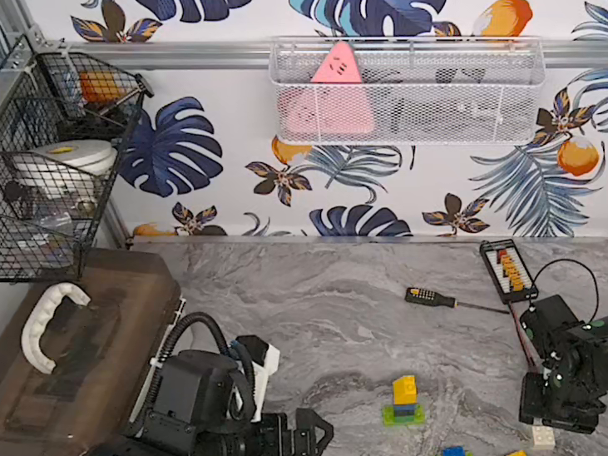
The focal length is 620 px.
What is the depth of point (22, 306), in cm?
86.0
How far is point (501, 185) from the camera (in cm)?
116.7
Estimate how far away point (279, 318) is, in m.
1.116
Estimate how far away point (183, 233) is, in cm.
127.4
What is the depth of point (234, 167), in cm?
114.8
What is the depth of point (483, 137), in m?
0.932
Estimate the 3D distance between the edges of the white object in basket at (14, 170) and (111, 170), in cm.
11.7
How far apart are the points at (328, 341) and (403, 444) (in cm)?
23.7
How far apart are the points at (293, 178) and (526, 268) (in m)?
0.470
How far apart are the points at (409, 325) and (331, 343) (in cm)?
14.2
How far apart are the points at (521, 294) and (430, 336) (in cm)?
19.1
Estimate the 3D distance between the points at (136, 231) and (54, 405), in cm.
53.3
